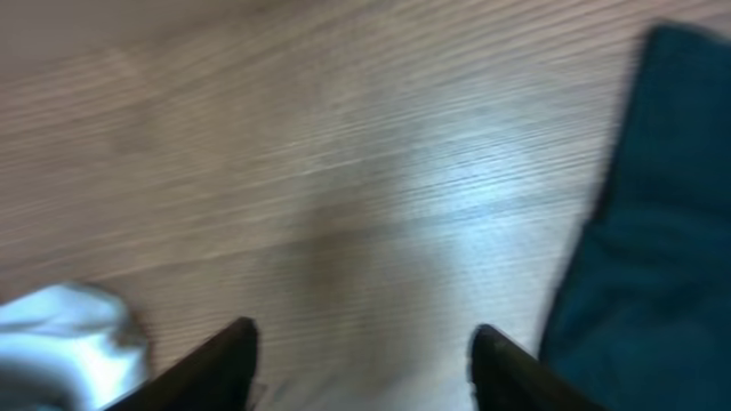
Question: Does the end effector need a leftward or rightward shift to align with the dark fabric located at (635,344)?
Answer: right

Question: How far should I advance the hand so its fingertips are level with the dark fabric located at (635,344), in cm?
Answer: around 10.0 centimeters

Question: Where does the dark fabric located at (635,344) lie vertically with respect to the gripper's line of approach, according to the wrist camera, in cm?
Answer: down: 10.8 centimeters

